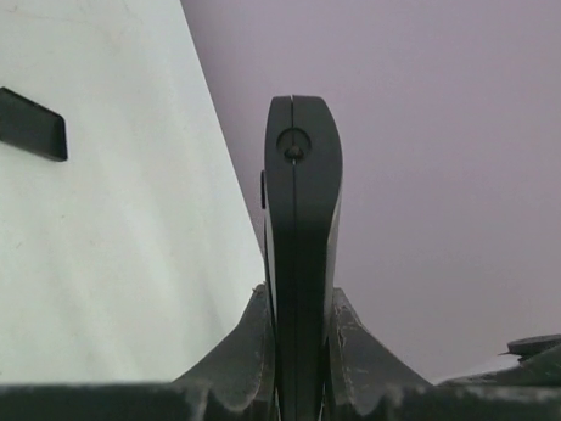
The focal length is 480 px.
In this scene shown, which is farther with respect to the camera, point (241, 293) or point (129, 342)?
point (241, 293)

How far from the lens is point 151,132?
0.529m

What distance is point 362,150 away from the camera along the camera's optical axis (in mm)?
769

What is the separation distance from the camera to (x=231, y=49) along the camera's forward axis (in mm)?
781

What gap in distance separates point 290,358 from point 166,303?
0.393 metres

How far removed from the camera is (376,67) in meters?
0.737

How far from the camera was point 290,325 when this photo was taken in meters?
0.092

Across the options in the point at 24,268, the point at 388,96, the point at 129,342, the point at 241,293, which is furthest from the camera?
the point at 388,96

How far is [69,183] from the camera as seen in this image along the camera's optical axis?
37.8 cm

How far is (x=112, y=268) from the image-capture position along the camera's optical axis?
40.2 cm

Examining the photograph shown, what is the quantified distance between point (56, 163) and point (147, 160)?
0.139 metres

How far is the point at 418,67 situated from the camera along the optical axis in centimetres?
72.3

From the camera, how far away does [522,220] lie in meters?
0.733

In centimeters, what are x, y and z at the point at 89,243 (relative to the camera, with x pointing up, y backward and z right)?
(-2.6, -38.1, -14.9)

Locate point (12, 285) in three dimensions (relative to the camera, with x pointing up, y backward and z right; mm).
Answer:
(-46, -301, -165)

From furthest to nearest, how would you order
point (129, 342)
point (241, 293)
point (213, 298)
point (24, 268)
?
point (241, 293), point (213, 298), point (129, 342), point (24, 268)

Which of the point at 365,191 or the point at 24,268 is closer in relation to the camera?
the point at 24,268

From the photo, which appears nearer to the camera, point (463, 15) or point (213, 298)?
point (213, 298)

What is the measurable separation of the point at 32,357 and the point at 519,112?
696 mm

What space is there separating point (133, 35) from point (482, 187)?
0.545 metres

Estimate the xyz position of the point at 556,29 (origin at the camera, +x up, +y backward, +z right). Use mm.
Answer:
(262, -666, 400)

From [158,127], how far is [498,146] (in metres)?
0.505

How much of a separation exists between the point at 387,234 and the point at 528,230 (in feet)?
0.737
